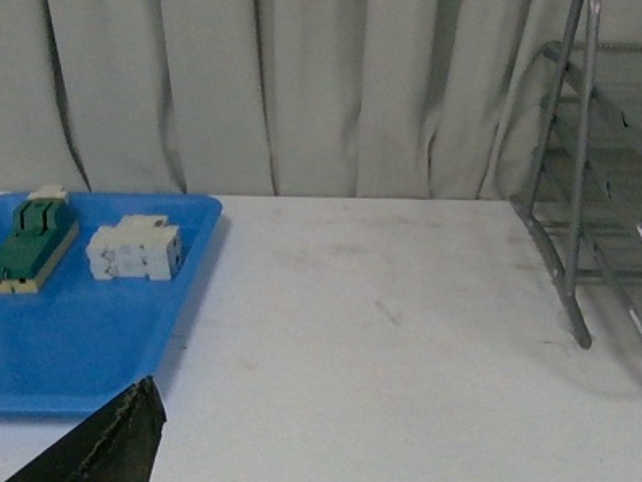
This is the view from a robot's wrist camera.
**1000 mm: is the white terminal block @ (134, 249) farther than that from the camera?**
No.

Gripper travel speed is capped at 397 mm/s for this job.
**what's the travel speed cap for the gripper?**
The gripper travel speed is capped at 397 mm/s.

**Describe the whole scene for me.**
A white table stands in front of a pale grey curtain. On the left is a blue tray holding a green-and-cream part and a white block, and on the right is a grey metal wire rack. A dark gripper finger pokes in at the lower left, and the middle of the table is clear.

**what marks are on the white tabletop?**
faint scuffs and smudges

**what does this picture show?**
A white table with a blue tray of two small parts on the left and a grey wire rack on the right, in front of a pale curtain.

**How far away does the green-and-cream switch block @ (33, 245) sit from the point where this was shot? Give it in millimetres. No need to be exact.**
613

